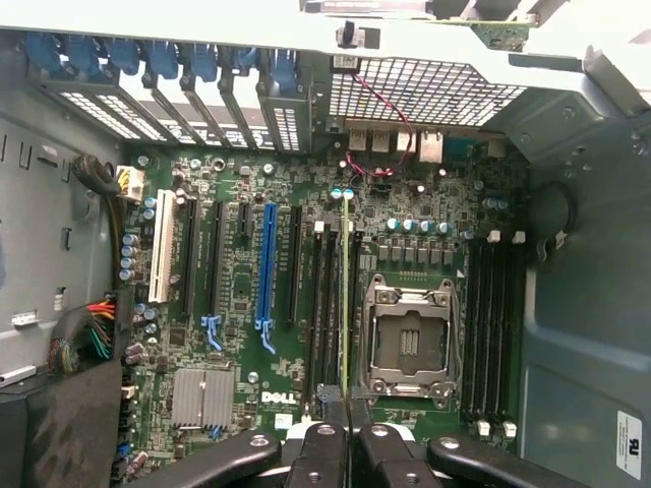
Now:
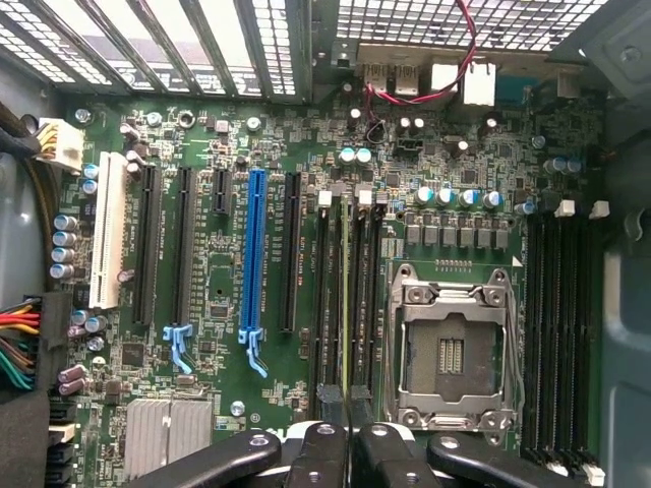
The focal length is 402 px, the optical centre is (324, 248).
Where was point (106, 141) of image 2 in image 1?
[159, 180]
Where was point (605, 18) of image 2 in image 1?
[511, 112]
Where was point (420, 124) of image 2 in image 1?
[390, 173]
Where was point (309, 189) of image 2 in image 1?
[308, 218]
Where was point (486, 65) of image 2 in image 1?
[436, 134]
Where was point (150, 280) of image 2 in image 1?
[191, 282]
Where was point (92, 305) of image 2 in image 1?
[150, 300]
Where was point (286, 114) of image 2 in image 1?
[292, 162]
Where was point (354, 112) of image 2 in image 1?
[342, 163]
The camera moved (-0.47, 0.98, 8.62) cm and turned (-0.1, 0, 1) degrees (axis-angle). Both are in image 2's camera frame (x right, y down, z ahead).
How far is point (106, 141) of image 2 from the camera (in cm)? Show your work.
Match in image 1: (159, 180)
Lens distortion: small
Corrected for the turn = (159, 180) rotated by (0.1, 0, -1) degrees = (158, 182)
Shift in x = 158 - 106 = 52 px
Pixels from centre = 158 - 324 = -166 px
Depth = (focal length · move right - pixels from centre · move ahead) / shift = (402 · (-0.47) - (-166) · 8.62) / 52 = (-188.94 - (-1430.92)) / 52 = 1241.98 / 52 = 23.9 cm
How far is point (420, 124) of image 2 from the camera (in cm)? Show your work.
Match in image 1: (390, 173)
Lens distortion: small
Corrected for the turn = (390, 173) rotated by (0.1, 0, -1) degrees = (389, 171)
Shift in y = 171 - 124 = 47 px
Pixels from centre = 171 - 248 = -77 px
Depth = (focal length · move down - pixels from centre · move ahead) / shift = (402 · 0.98 - (-77) · 8.62) / 47 = (393.96 - (-663.74)) / 47 = 1057.7 / 47 = 22.5 cm
